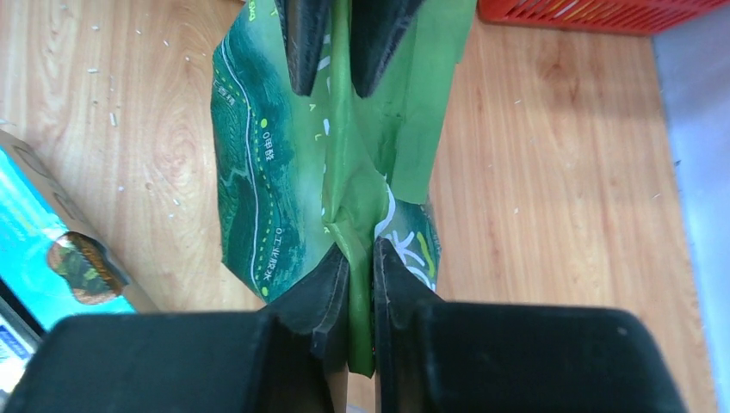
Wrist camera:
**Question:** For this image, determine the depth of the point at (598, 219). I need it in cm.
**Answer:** ~39.5 centimetres

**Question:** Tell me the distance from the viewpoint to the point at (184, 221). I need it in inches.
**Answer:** ~11.0 inches

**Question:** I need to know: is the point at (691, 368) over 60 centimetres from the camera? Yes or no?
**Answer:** no

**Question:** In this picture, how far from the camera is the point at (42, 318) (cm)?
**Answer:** ~20.7 centimetres

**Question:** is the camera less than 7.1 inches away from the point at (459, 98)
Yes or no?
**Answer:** no

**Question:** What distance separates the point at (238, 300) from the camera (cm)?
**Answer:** ~28.2 centimetres

